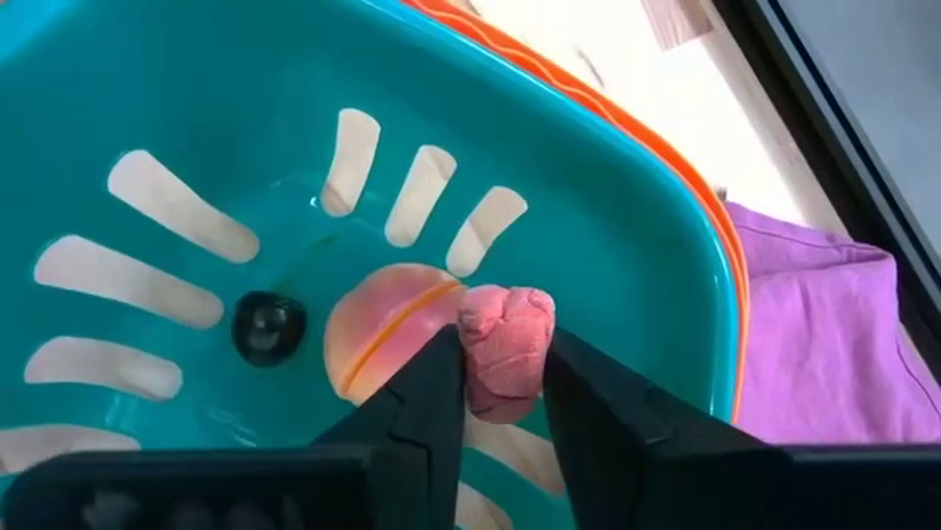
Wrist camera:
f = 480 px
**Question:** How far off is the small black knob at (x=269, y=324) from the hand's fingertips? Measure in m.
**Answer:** 0.089m

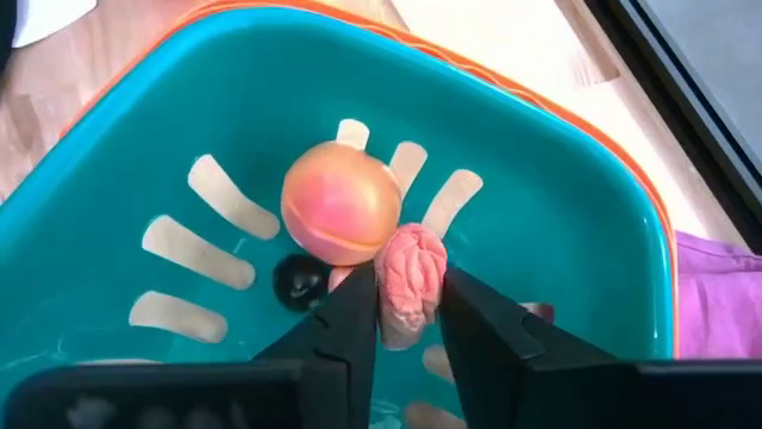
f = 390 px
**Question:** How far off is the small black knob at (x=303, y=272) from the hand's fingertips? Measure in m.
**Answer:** 0.075m

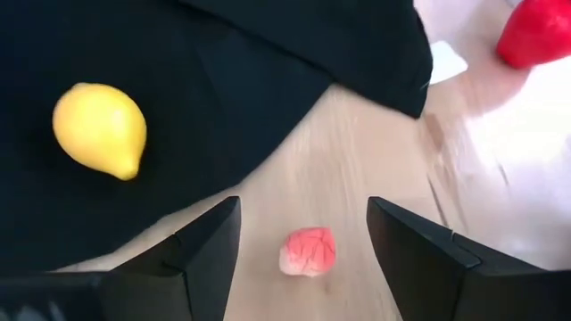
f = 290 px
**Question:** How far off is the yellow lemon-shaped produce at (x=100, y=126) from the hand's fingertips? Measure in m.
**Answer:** 0.117m

